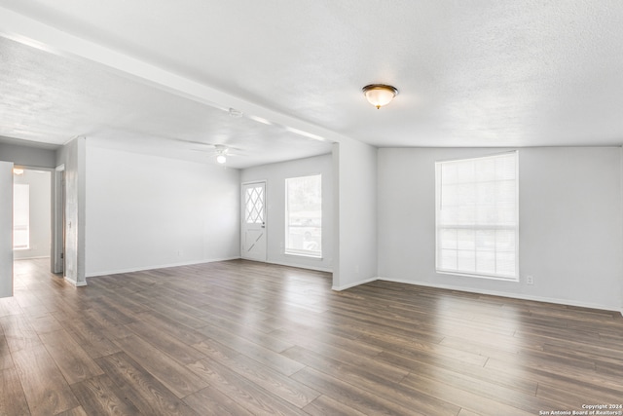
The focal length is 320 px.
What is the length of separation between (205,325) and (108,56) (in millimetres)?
2718

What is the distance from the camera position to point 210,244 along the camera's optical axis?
8.28 meters

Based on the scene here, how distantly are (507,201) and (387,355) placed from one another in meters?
3.41

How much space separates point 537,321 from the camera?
3.62m

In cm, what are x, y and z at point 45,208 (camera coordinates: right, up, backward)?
(-774, 0, -917)

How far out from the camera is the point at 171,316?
380cm

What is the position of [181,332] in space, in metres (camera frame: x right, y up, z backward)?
(-1.35, -1.29, -3.27)

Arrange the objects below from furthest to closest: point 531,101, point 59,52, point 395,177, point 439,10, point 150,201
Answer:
1. point 150,201
2. point 395,177
3. point 531,101
4. point 59,52
5. point 439,10

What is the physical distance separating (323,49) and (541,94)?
1.94 m

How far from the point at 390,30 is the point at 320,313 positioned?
3.12m

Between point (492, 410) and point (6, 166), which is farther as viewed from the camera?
point (6, 166)

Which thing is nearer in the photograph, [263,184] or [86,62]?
[86,62]

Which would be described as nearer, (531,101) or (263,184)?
(531,101)

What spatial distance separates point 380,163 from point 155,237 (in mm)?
5220

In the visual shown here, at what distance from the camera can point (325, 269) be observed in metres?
6.88

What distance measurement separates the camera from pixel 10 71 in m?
2.84

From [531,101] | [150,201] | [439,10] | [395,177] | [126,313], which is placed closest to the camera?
[439,10]

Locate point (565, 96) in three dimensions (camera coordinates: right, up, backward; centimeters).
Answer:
(219, 96, -272)

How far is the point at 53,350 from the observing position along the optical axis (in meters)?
2.84

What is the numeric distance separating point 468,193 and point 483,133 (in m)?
1.31

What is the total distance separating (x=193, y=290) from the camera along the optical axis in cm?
507

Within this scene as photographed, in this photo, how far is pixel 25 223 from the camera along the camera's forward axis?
349 inches

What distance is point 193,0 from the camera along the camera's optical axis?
1.87 m
